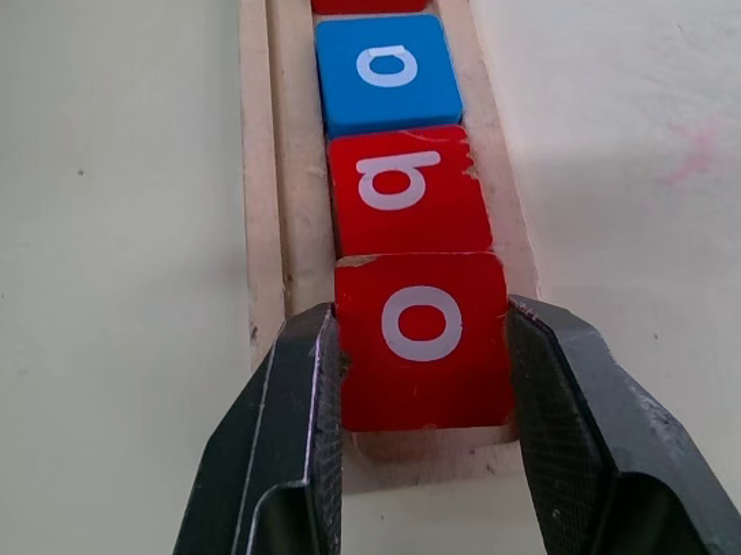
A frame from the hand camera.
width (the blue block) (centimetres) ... 3.1
